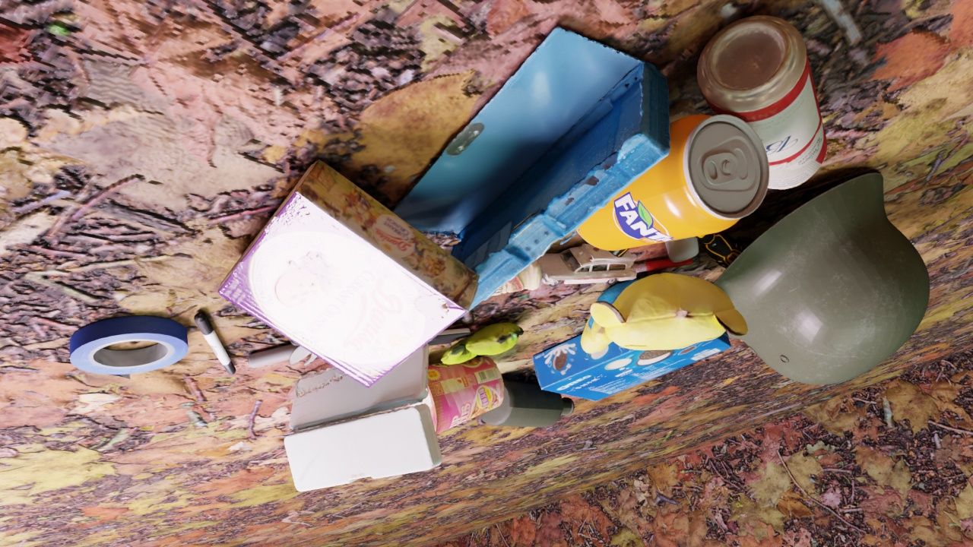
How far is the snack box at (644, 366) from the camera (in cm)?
101.6
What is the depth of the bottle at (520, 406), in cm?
110.4
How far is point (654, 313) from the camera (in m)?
0.714
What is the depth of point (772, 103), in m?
0.475
